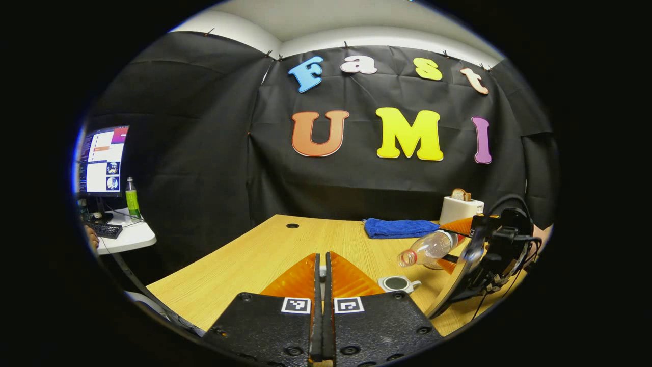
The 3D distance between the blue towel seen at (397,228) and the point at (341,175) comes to 37 centimetres.
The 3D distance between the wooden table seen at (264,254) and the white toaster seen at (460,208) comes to 70 centimetres.
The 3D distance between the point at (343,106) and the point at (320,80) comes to 29 centimetres.
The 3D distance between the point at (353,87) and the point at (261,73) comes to 67 centimetres.
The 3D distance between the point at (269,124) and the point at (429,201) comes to 97 centimetres.
